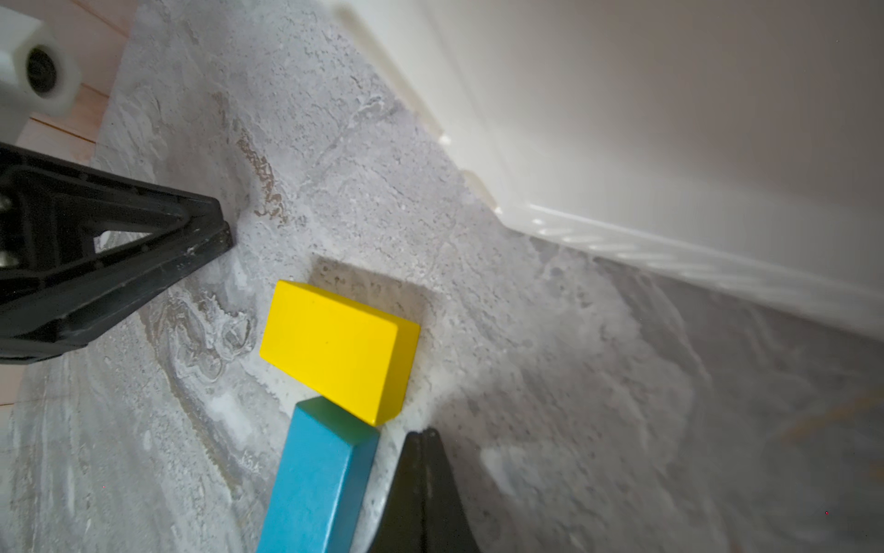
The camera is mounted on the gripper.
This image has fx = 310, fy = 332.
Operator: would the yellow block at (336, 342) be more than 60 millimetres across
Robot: no
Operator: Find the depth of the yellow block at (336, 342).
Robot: Approximately 103 millimetres.
